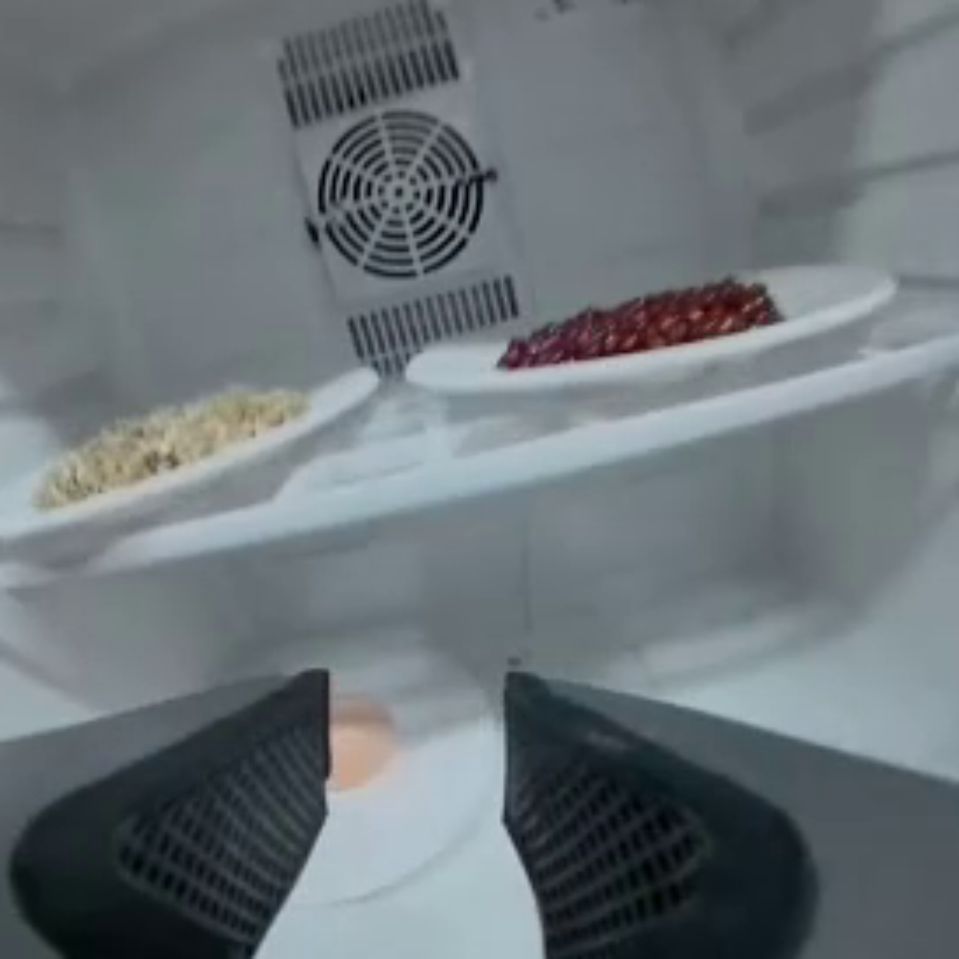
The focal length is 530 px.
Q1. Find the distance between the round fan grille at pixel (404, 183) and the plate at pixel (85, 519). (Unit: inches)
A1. 8.1 inches

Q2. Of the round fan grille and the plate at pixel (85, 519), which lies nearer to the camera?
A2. the plate

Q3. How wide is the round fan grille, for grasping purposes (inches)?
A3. 3.2 inches

